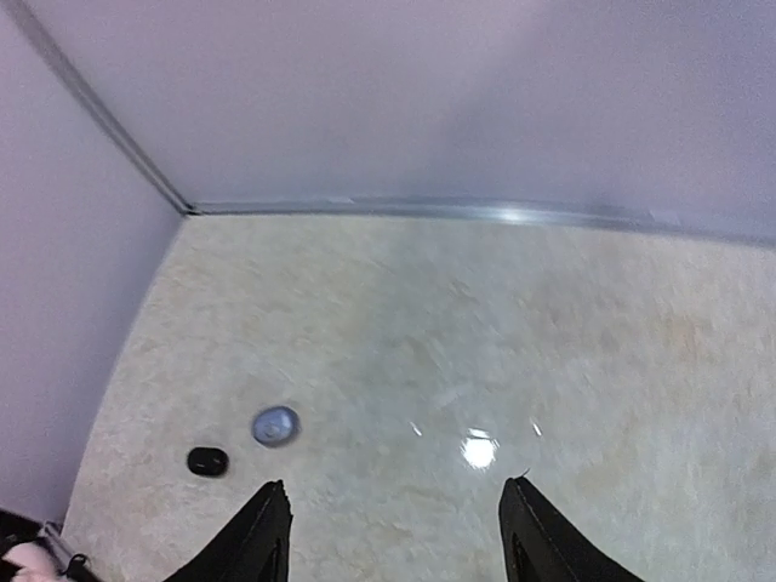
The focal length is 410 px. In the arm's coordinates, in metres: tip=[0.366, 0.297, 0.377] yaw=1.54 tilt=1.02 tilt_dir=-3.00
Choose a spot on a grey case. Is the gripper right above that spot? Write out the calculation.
Grey case: at (275, 426)
Going straight down, the gripper lands at: (488, 513)
Gap right in the image ≈ -0.245 m
Gap up in the image ≈ 0.112 m
Image right, in the arm's axes = (cos(yaw), sin(yaw)) = (cos(1.54), sin(1.54)) = (0.031, 1.000)
Image up, in the arm's axes = (-sin(yaw), cos(yaw)) = (-1.000, 0.031)
Move = gap right × image right + gap up × image up = -0.245 × (0.031, 1.000) + 0.112 × (-1.000, 0.031) = (-0.120, -0.242) m
New position = tip + move = (0.366, 0.297) + (-0.120, -0.242) = (0.246, 0.055) m
Length of the move = √((-0.120)² + (-0.242)²) = 0.270 m
Lined up (within 0.02 m)? 0.270 ≥ 0.02, so no
